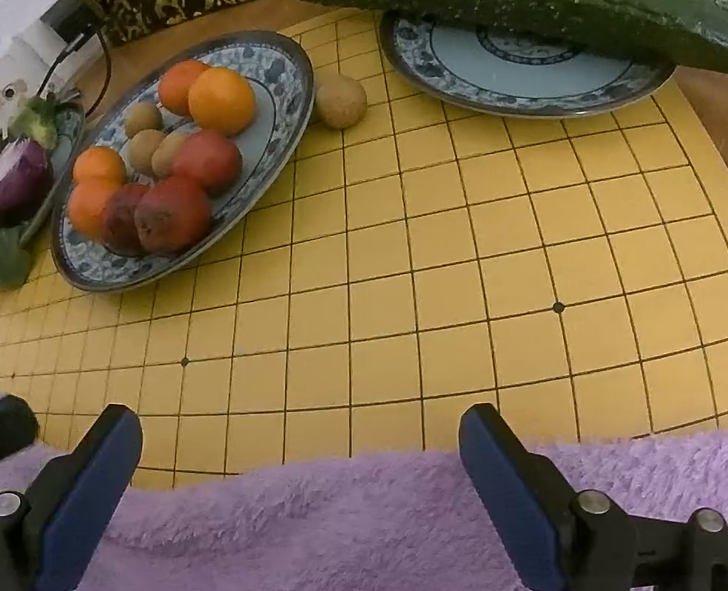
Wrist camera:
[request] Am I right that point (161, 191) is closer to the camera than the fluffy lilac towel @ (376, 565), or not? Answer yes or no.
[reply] no
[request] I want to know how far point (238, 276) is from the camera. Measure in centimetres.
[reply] 18.5 cm
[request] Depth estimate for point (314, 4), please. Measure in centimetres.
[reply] 27.2 cm
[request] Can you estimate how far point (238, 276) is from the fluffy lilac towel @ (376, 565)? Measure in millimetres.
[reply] 125 mm
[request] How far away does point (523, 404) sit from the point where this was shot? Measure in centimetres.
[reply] 13.1 cm
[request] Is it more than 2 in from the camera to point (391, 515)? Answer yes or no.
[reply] yes
